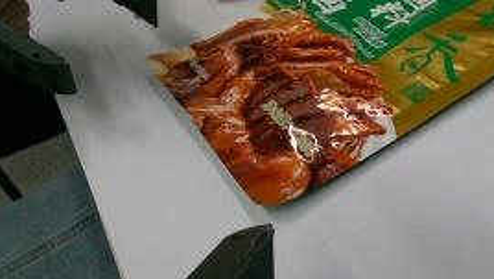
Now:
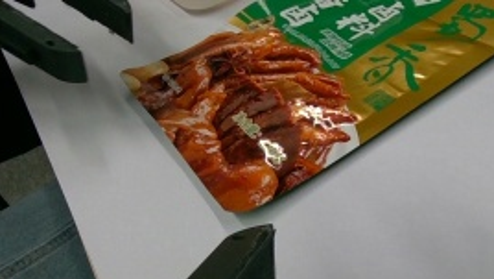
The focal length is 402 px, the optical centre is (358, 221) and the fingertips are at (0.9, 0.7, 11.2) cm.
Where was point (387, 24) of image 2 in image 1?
[424, 13]
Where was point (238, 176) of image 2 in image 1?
[268, 167]
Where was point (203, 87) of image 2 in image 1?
[232, 74]
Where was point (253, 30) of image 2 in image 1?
[283, 17]
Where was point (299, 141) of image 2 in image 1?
[332, 132]
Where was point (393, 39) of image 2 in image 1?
[430, 29]
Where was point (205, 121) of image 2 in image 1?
[234, 109]
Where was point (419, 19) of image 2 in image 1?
[457, 8]
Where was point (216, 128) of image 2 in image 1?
[245, 117]
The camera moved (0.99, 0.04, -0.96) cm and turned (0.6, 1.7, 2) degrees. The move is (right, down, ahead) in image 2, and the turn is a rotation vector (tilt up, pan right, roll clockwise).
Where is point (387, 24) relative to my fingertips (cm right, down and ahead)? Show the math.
Match in image 1: (424, 13)
Lens distortion: small
Corrected for the turn = (424, 13) rotated by (-0.6, -1.7, -2) degrees = (404, 17)
Shift in x = 404 − 387 = 17 px
Pixels from centre = 404 − 358 = 46 px
Depth = (focal length × move right − pixels from centre × move ahead) ÷ shift = (402 × 0.99 − 46 × (-0.96)) ÷ 17 = (397.98 − (-44.16)) ÷ 17 = 442.14 ÷ 17 = 26.0 cm
Right of the camera = (x − centre x) × depth ÷ focal length = (387 − 358) × 26.0 ÷ 402 = 1.9 cm
Down from the camera = (y − centre y) × depth ÷ focal length = (24 − 221) × 26.0 ÷ 402 = -12.7 cm
From the fingertips = (right, down, depth) − fingertips = (1.9, -12.7, 26.0) − (0.9, 0.7, 11.2) = (1.0, -13.4, 14.8) cm
Is that point where the fingertips would close? no
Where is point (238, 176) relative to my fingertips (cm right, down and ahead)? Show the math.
Match in image 1: (268, 167)
Lens distortion: small
Corrected for the turn = (268, 167) rotated by (-0.6, -1.7, -2) degrees = (254, 174)
Shift in x = 254 − 238 = 16 px
Pixels from centre = 254 − 358 = -104 px
Depth = (focal length × move right − pixels from centre × move ahead) ÷ shift = (402 × 0.99 − (-104) × (-0.96)) ÷ 16 = (397.98 − 99.84) ÷ 16 = 298.14 ÷ 16 = 18.6 cm
Right of the camera = (x − centre x) × depth ÷ focal length = (238 − 358) × 18.6 ÷ 402 = -5.6 cm
Down from the camera = (y − centre y) × depth ÷ focal length = (176 − 221) × 18.6 ÷ 402 = -2.1 cm
From the fingertips = (right, down, depth) − fingertips = (-5.6, -2.1, 18.6) − (0.9, 0.7, 11.2) = (-6.5, -2.8, 7.4) cm
Is that point where the fingertips would close? no
